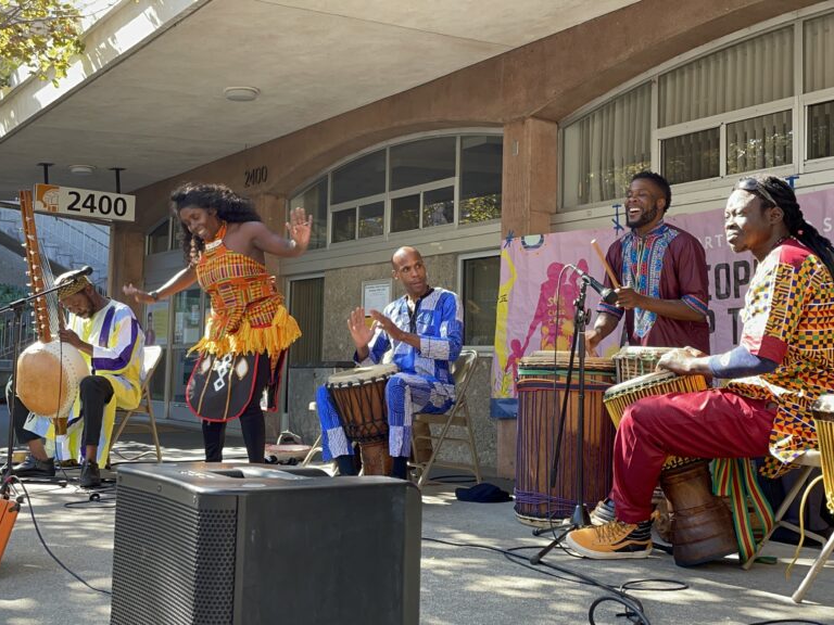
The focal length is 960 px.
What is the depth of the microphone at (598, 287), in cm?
400.4
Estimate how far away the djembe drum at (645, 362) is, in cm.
419.9
